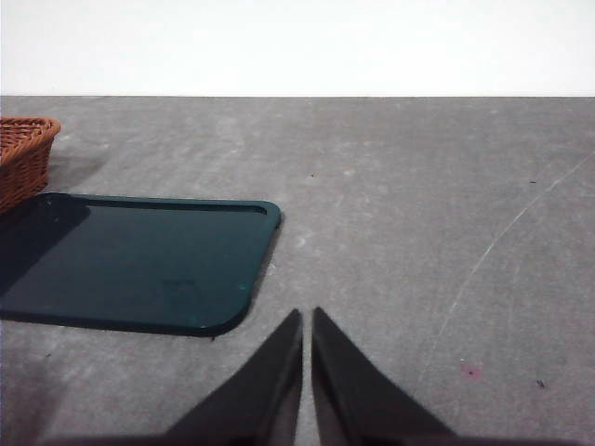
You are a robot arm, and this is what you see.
Which would the camera see as farther away: the black tray @ (139, 261) or the spot at pixel (504, 110)?
The spot at pixel (504, 110) sits farther back.
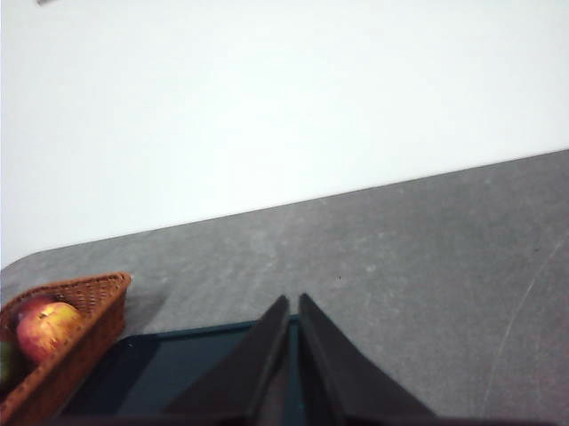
Which would the camera see as farther away: the spot at pixel (340, 408) or the tray @ (178, 368)?
The tray @ (178, 368) sits farther back.
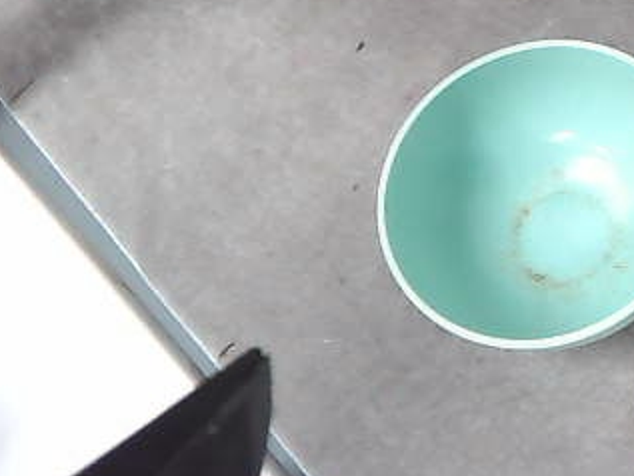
Which would the camera see as farther away: the spot at pixel (187, 55) or the teal-green bowl @ (541, 193)?
The spot at pixel (187, 55) sits farther back.
